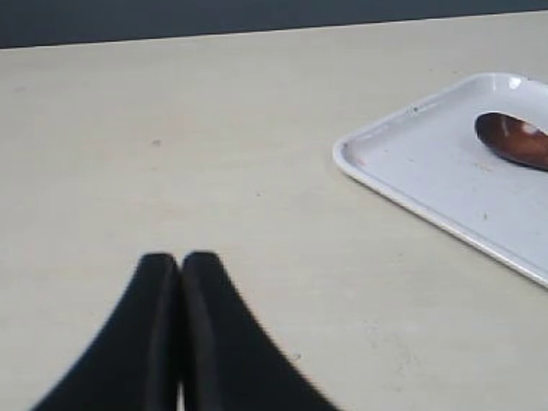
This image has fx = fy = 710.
Which way, and how far, should the hand shift sideways to be centered on the slim reddish-brown wooden spoon? 9.2 inches right
if the hand moves 5.9 inches straight ahead, does it still fall short of the slim reddish-brown wooden spoon
(Y/N) Y
